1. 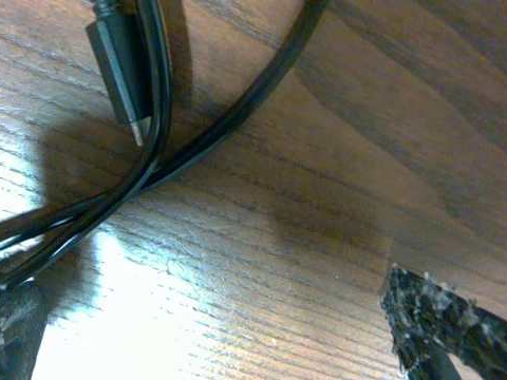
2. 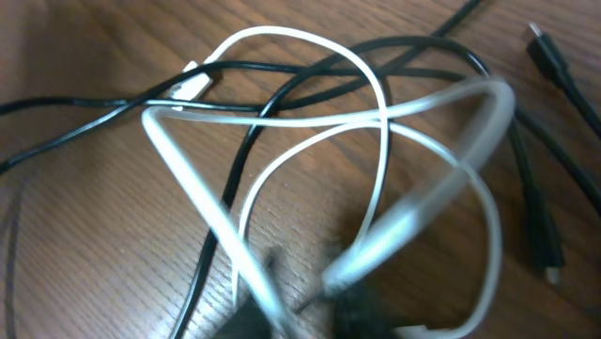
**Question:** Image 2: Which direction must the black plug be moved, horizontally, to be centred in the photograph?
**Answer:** Left

